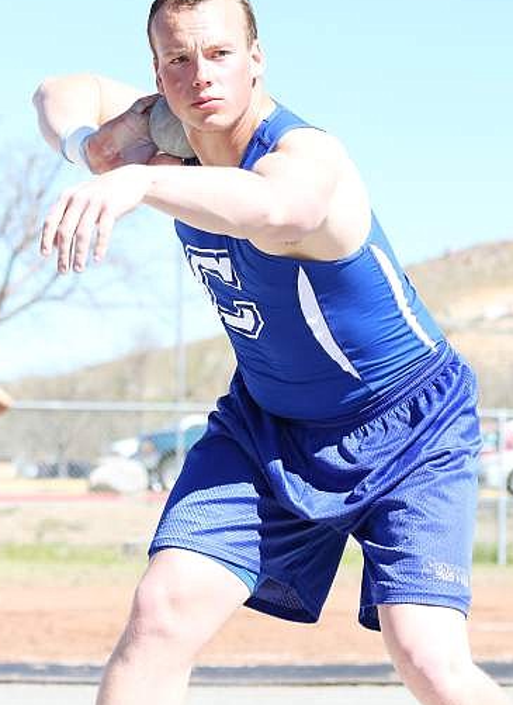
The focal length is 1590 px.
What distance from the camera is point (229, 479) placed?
378cm

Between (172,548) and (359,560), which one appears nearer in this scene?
(172,548)

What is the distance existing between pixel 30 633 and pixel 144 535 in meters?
8.29

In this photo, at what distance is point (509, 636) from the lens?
1035 centimetres

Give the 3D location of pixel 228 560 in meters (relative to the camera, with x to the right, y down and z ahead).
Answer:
(-0.06, 0.48, 3.65)

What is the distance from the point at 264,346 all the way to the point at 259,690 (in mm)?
3368

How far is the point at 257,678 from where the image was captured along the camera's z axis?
22.5 feet

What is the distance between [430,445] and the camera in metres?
3.71

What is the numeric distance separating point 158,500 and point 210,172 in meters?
16.2

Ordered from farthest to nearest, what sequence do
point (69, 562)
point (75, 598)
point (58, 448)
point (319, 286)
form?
point (58, 448)
point (69, 562)
point (75, 598)
point (319, 286)

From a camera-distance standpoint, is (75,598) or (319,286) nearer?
(319,286)

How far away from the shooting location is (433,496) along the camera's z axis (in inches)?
144

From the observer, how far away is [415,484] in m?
3.67

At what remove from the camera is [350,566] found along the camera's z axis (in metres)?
17.1

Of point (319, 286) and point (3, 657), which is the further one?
point (3, 657)

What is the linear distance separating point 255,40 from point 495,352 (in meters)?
73.5

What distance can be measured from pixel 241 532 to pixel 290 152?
0.97 metres

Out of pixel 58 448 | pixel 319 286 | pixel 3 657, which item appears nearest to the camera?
pixel 319 286

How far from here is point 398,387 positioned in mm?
3758

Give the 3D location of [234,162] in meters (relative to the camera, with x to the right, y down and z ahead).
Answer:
(-0.05, -0.42, 3.55)

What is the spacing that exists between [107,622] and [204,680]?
4.35 meters

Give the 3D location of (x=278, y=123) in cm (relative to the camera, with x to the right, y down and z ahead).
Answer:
(5, -50, 347)

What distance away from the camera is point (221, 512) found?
3.71m
